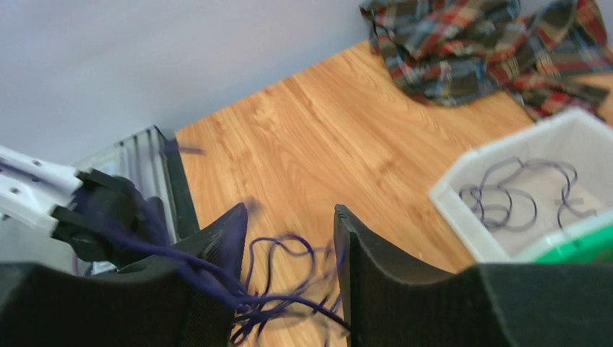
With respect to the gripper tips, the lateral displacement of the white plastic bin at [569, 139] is thirty-one centimetres to the right.
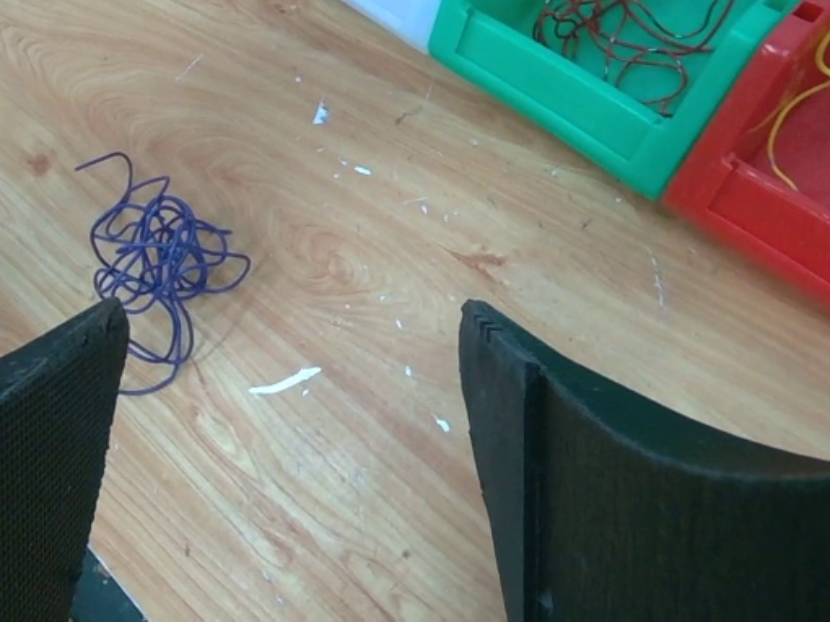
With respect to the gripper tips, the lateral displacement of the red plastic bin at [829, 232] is seventeen centimetres to the right.
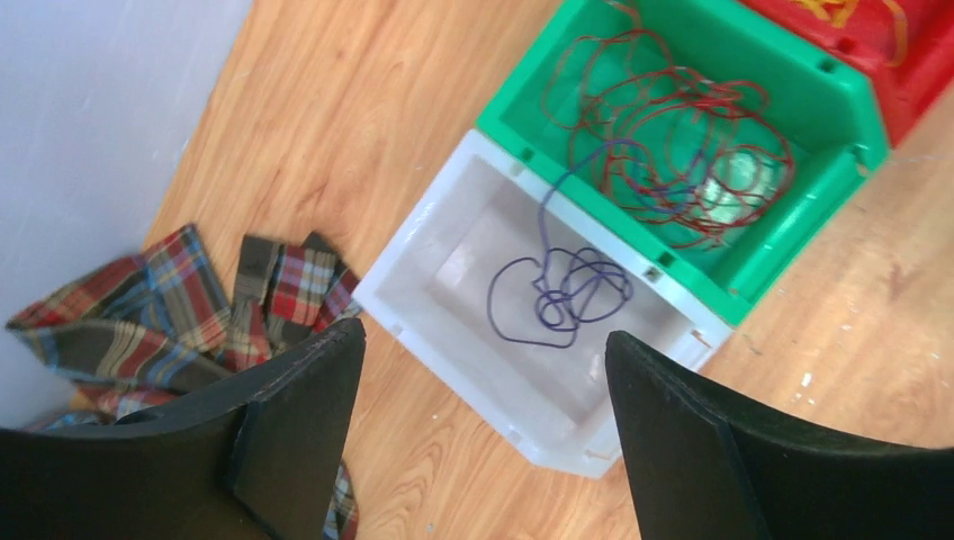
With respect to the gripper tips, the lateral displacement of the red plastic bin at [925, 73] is twenty-one centimetres to the right.
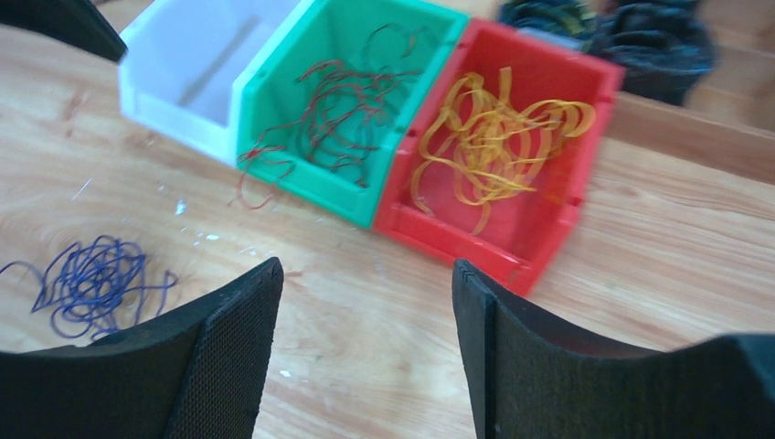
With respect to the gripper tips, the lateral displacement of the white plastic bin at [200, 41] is seventeen centimetres to the left.
